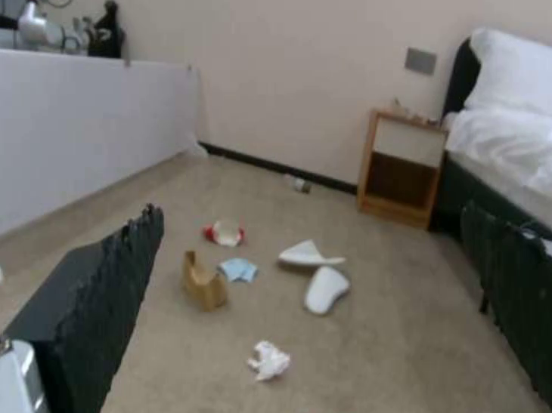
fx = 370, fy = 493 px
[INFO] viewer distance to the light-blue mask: 1.24 m
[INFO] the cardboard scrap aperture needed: 0.10 m
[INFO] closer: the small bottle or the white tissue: The white tissue
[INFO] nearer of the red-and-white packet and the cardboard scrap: The cardboard scrap
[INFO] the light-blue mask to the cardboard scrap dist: 0.17 m
